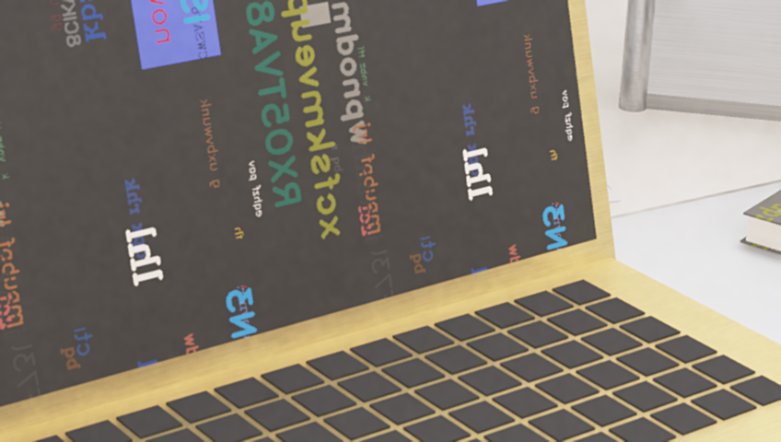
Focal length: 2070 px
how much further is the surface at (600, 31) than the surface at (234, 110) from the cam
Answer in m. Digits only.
0.413
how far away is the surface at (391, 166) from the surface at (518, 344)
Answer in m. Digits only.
0.080
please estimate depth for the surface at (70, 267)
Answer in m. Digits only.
0.682
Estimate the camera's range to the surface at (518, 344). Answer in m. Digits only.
0.744
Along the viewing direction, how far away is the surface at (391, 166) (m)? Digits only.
0.755
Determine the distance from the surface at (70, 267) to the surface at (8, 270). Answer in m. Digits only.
0.022
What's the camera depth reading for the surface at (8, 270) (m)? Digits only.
0.669
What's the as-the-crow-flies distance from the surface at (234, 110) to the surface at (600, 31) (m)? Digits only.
0.451
